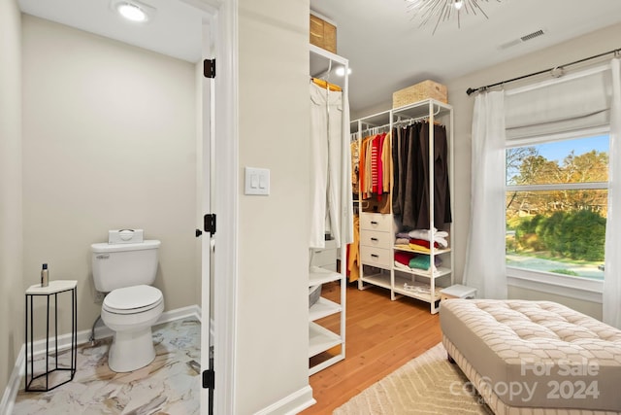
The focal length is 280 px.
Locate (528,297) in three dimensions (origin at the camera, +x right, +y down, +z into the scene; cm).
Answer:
(205, 85, 262)

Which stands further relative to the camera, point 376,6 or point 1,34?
point 376,6

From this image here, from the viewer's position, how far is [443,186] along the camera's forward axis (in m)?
2.89

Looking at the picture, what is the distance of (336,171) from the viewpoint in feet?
6.12

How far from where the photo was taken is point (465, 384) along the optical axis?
1.68m

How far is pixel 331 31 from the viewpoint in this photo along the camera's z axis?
201 centimetres

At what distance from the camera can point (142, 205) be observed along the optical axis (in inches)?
96.3

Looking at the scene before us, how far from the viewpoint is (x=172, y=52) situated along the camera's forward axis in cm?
250

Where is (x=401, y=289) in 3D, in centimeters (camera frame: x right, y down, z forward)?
(102, 91, 311)

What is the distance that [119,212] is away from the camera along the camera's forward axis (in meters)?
2.34

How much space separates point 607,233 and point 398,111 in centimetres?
208

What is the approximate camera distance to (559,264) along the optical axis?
2541mm

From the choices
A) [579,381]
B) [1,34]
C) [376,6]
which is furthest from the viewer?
[376,6]

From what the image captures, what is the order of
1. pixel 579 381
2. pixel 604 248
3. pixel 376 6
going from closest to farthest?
pixel 579 381
pixel 376 6
pixel 604 248

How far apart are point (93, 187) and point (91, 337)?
3.92 ft

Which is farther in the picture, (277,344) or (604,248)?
(604,248)

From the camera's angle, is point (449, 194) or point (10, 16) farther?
point (449, 194)

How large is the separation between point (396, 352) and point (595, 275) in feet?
6.02

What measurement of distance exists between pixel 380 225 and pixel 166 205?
227 cm

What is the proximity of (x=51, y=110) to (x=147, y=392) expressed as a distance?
81.8 inches

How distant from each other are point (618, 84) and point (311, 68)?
2.36 m

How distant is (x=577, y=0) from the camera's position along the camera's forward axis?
1852 mm

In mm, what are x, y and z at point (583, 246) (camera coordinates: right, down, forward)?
(2365, 336, 2406)
